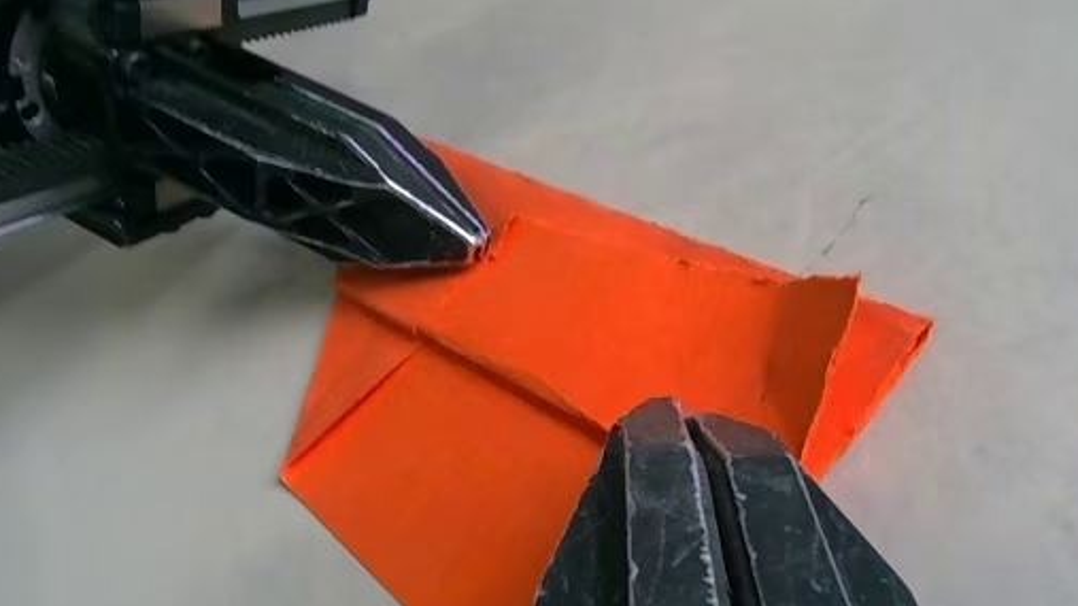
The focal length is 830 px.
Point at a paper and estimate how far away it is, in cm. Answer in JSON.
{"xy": [468, 392], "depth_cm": 13.9}
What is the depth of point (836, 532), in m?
0.071
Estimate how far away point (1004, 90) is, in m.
0.142
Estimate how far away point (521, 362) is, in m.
0.137
